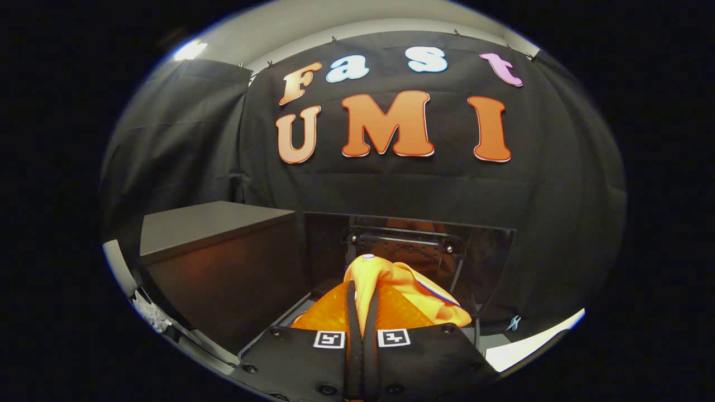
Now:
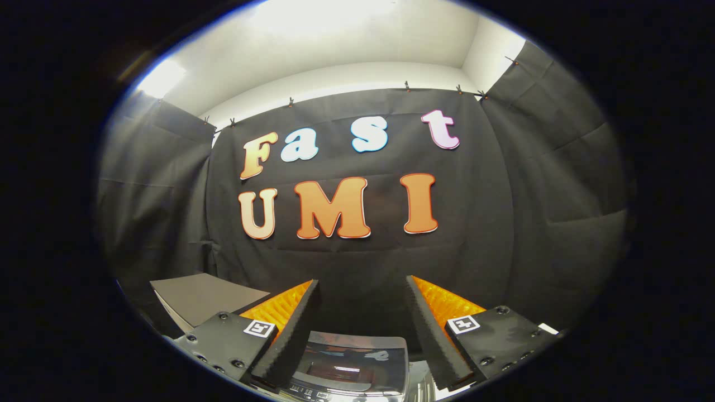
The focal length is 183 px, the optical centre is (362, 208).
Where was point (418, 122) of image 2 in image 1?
[477, 58]
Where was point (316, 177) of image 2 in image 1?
[368, 92]
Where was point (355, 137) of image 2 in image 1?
[411, 60]
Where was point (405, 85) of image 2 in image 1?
[455, 32]
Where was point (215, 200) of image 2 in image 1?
[250, 131]
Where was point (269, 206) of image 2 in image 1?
[311, 125]
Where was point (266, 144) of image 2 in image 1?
[308, 72]
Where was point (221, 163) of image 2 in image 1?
[258, 98]
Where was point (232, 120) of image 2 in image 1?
[270, 63]
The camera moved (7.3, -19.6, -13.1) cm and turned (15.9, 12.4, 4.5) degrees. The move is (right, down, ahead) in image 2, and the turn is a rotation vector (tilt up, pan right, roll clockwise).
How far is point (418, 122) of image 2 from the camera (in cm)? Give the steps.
Match in image 1: (477, 58)
Lens distortion: too large to triangulate
Depth ~ 86.1 cm
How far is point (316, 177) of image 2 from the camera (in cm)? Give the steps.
Match in image 1: (368, 92)
Lens distortion: too large to triangulate
Depth ~ 91.7 cm
